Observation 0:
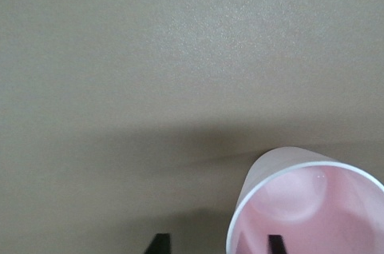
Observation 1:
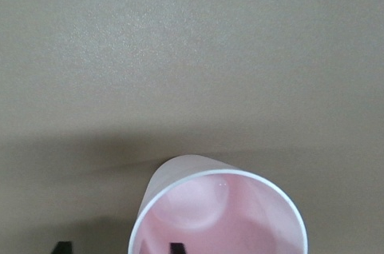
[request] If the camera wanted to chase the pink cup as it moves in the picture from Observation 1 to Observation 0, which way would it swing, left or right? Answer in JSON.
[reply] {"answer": "right"}
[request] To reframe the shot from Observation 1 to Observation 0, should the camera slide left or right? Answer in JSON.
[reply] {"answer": "left"}
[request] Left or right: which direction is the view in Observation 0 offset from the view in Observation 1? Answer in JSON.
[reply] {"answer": "left"}
